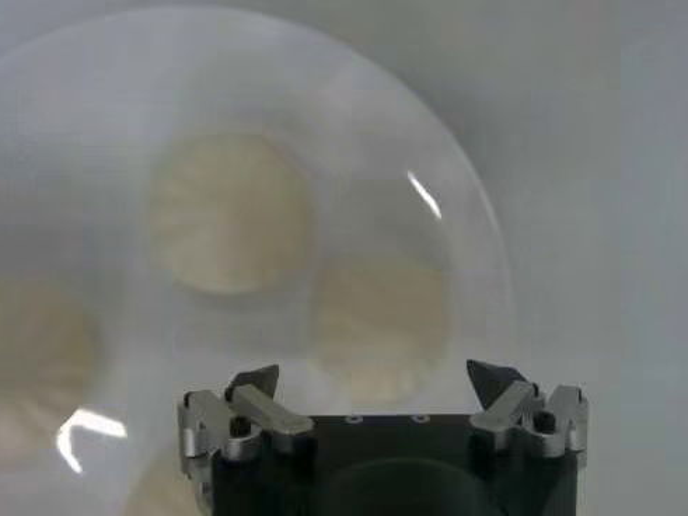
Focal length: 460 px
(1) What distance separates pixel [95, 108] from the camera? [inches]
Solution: 8.7 in
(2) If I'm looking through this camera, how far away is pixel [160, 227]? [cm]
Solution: 23.7 cm
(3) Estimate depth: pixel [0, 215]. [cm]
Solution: 21.5 cm
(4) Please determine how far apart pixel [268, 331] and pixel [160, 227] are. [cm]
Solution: 7.7 cm
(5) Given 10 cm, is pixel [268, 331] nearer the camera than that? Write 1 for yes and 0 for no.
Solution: 0
